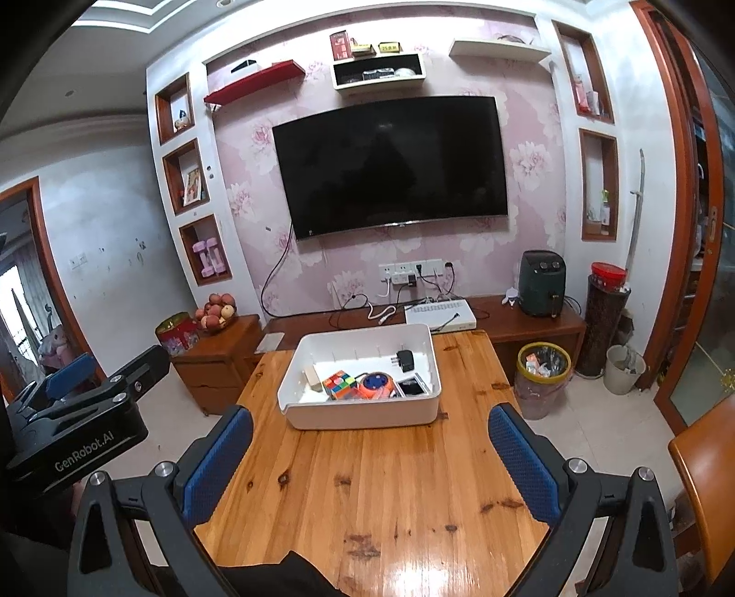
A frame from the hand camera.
(1) Can you tell if the surface at (446, 213) is closer to the camera than the surface at (334, 268)?
Solution: Yes.
(2) In three-dimensional space, how far apart are the surface at (233, 211) and the surface at (334, 268)? Reply in plain English.
Solution: Estimated: 0.67 m.
(3) Please give distance of the surface at (607, 236) from the surface at (242, 189). Reply in plain English.
Solution: Estimated: 2.02 m.
(4) Please determine whether the surface at (233, 211) is closer to the camera than the surface at (142, 404).
Solution: Yes.
(5) From where this photo was taken, how far away is the surface at (242, 189)? Reply in plain English.
Solution: 1.28 m from the camera.
(6) Length of the straight line joining the surface at (142, 404) and the surface at (365, 227)? Reply in plain English.
Solution: Around 2.13 m.
(7) What is the depth value of the surface at (365, 227)? Reply in plain English.
Solution: The surface at (365, 227) sits about 1.31 m away.
(8) What depth would a depth sensor at the camera report for the surface at (607, 236)? Reply in plain English.
Solution: Close to 1.12 m.
